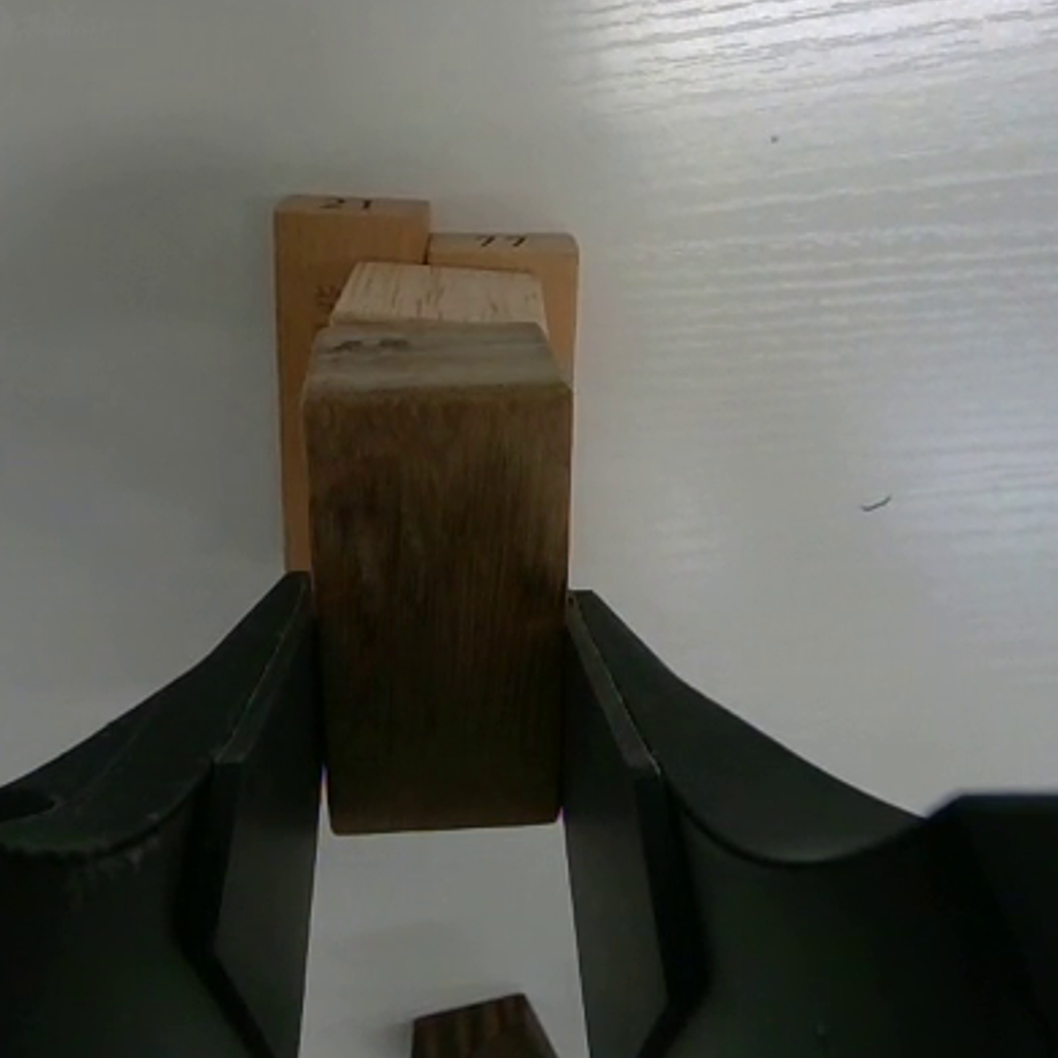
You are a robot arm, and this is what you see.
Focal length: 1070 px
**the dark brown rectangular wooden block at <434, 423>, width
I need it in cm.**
2.9 cm wide.

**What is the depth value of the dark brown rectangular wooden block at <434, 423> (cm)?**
It's about 11.8 cm away.

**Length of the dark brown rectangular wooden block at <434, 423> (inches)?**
I'd put the dark brown rectangular wooden block at <434, 423> at 2.5 in.

